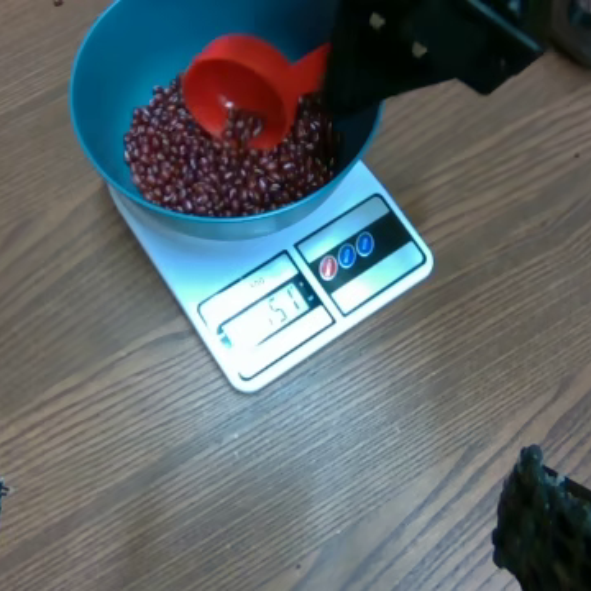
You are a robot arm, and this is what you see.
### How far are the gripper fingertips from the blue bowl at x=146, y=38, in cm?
30.6 centimetres

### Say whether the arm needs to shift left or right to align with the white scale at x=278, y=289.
right

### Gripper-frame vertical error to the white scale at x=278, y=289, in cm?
down: 7.0 centimetres

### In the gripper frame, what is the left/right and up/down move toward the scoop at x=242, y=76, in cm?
left: 0.7 centimetres and up: 5.3 centimetres

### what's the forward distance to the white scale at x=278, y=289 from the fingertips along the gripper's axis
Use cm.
23.0 centimetres

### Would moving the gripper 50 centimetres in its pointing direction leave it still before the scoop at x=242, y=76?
no

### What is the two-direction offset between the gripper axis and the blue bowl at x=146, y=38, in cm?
left: 6.7 centimetres and up: 7.1 centimetres

